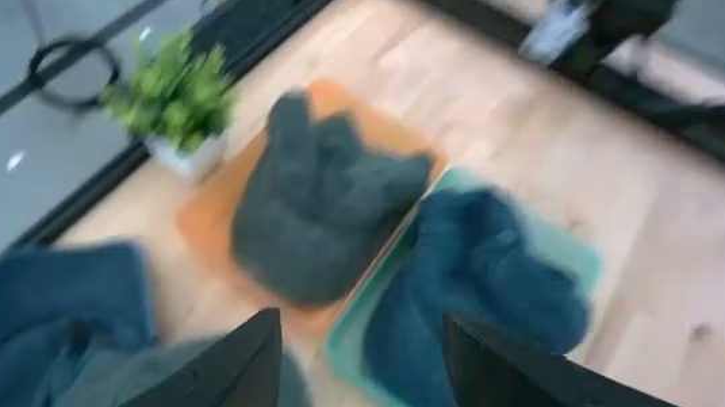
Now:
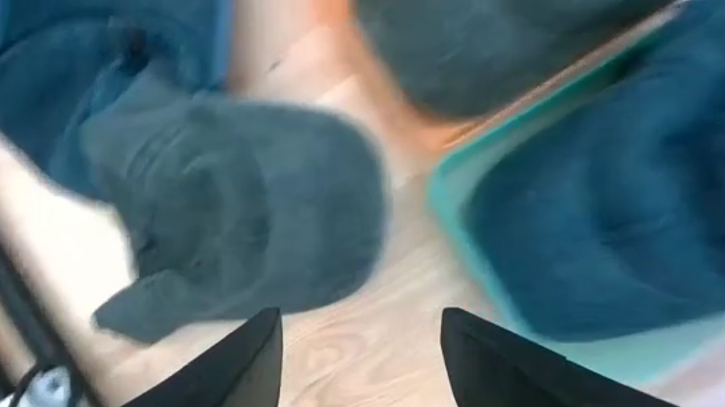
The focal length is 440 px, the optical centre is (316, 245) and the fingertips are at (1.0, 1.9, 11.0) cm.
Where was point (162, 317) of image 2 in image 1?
out of view
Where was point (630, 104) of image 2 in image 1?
[419, 262]
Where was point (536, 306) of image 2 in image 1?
out of view
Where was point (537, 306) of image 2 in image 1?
out of view
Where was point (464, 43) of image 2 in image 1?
[315, 256]
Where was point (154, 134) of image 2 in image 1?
[119, 391]
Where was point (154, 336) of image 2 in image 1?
out of view
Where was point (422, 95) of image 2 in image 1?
[301, 296]
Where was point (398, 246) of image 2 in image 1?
out of view
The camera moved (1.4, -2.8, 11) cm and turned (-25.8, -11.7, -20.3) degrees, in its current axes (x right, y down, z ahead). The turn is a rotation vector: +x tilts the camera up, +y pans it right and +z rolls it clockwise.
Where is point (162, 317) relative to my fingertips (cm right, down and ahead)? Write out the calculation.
Same point in image 1: out of view, so can't triangulate
Depth ~ 31.4 cm
Right of the camera = (x - centre x) * depth / focal length = (162 - 316) * 31.4 / 440 = -11.0 cm
Down from the camera = (y - centre y) * depth / focal length = (317 - 245) * 31.4 / 440 = 5.1 cm
Offset = (right, down, depth) - fingertips = (-11.0, 5.1, 31.4) - (1.0, 1.9, 11.0) = (-12.0, 3.2, 20.4) cm
Between the fingers? no
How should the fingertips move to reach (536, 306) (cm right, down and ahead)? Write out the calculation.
Same point in image 1: out of view, so can't triangulate
Depth ~ 31.9 cm
Right of the camera ~ 16.1 cm
Down from the camera ~ 4.4 cm
Offset = (right, down, depth) - fingertips = (16.1, 4.4, 31.9) - (1.0, 1.9, 11.0) = (15.1, 2.5, 20.9) cm
Between the fingers? no
